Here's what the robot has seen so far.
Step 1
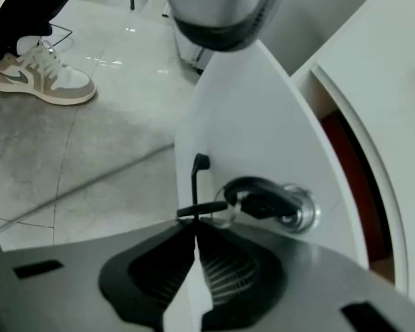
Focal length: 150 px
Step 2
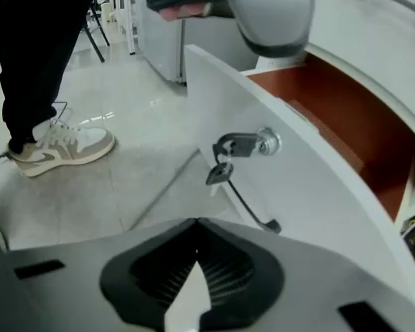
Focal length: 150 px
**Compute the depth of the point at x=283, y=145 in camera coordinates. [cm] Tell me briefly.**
Looks like 10.4 centimetres.

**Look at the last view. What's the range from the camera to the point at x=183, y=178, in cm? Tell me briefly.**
Roughly 31.9 centimetres.

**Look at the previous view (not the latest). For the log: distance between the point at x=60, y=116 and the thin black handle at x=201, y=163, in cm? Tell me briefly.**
The distance is about 30.9 centimetres.

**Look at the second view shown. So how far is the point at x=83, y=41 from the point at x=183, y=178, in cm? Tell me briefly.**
Best guess: 191.9 centimetres.

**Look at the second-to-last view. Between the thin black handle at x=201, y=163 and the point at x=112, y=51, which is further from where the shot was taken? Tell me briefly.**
The point at x=112, y=51 is deeper.

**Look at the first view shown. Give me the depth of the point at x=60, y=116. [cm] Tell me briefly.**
Approximately 21.2 centimetres.

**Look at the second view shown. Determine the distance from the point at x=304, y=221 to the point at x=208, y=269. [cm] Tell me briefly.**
approx 7.6 centimetres

